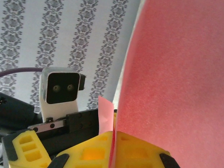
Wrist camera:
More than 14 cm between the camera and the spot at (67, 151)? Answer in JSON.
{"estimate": false}
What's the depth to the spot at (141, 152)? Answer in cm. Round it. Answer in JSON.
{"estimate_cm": 7}
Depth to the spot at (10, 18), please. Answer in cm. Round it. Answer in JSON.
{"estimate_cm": 55}
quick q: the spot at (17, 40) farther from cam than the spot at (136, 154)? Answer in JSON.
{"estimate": true}
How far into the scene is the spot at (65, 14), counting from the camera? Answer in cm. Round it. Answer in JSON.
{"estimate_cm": 60}
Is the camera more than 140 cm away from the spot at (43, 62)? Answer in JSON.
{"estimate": false}
